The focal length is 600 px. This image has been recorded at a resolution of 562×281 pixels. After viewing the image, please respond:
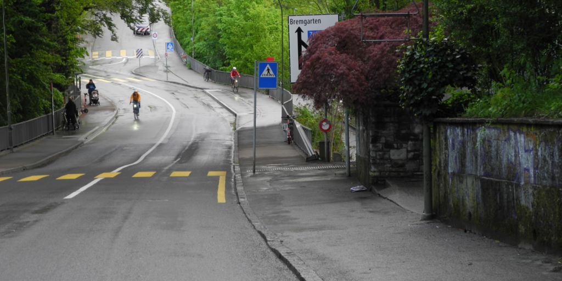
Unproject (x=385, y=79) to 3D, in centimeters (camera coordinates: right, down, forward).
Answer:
(248, -145, 1430)

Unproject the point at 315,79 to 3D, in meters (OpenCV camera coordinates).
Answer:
(0.85, -1.51, 14.99)

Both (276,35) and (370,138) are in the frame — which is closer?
(370,138)

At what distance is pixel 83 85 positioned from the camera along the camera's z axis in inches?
2349

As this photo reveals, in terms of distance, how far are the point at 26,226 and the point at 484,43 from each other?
27.8 ft

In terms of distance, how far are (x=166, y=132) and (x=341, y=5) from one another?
13.8m

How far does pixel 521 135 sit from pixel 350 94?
678 cm

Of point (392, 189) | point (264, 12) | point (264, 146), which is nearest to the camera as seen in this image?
point (392, 189)

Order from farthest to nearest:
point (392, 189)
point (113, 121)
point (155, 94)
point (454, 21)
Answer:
point (155, 94) → point (113, 121) → point (392, 189) → point (454, 21)

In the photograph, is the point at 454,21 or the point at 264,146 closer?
the point at 454,21

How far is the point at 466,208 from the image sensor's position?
30.0 feet

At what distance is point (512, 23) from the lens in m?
9.26

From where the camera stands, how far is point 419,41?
10531 mm

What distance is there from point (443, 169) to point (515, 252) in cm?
283

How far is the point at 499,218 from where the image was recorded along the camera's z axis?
8.12 meters

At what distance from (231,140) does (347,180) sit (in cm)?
1599

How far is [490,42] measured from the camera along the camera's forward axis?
412 inches

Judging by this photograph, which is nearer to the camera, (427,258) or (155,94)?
(427,258)

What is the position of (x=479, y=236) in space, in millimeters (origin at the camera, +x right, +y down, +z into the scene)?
(2816, 1367, 8555)

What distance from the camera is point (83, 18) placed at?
43031 mm

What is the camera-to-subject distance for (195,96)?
171ft

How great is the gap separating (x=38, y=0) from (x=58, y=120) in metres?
7.54

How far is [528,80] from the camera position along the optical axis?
894 cm
